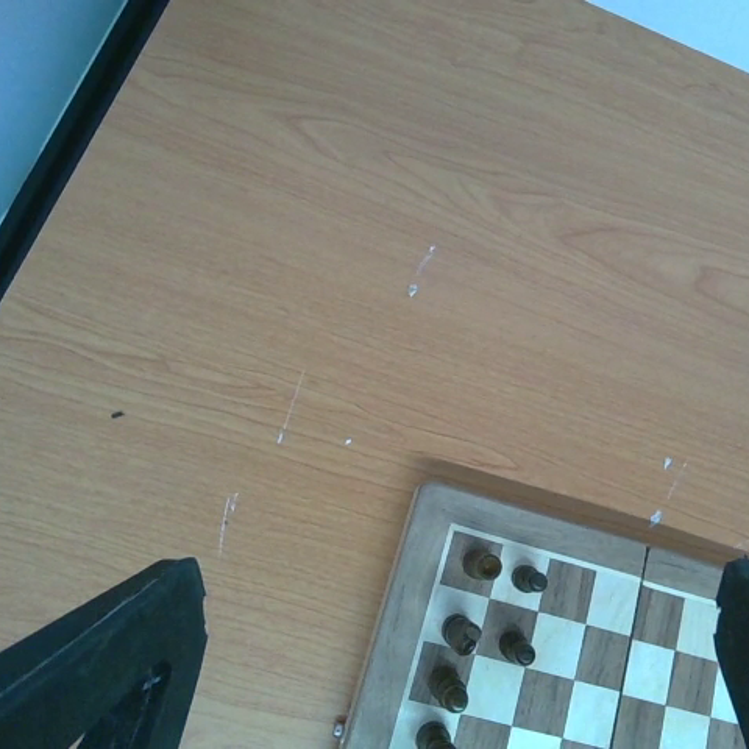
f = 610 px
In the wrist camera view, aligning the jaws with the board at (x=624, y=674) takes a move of 9.4 cm to the right and 23.0 cm down.
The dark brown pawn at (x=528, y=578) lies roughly 25.4 cm from the fingertips.
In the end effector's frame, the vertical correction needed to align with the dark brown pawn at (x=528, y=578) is 16.9 cm down.
